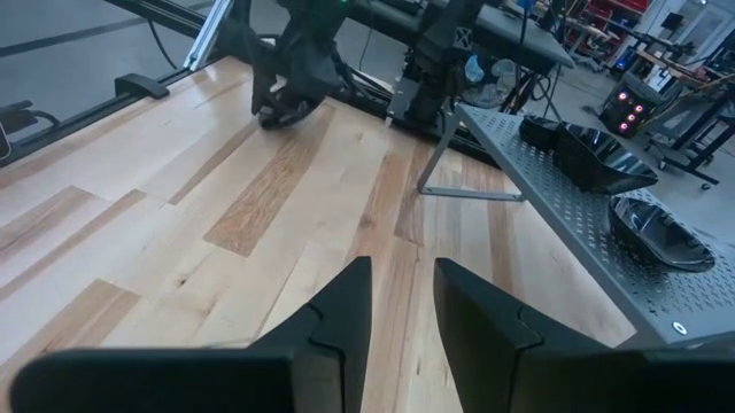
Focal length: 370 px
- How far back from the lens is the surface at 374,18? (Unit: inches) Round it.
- It's roughly 44 inches from the lens.
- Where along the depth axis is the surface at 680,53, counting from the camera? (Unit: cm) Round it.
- 390 centimetres.
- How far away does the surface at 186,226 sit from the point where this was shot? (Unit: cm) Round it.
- About 36 centimetres.
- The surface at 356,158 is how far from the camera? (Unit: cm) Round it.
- Maybe 55 centimetres.
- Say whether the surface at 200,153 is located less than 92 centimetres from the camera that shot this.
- yes
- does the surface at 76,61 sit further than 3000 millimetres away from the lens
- no
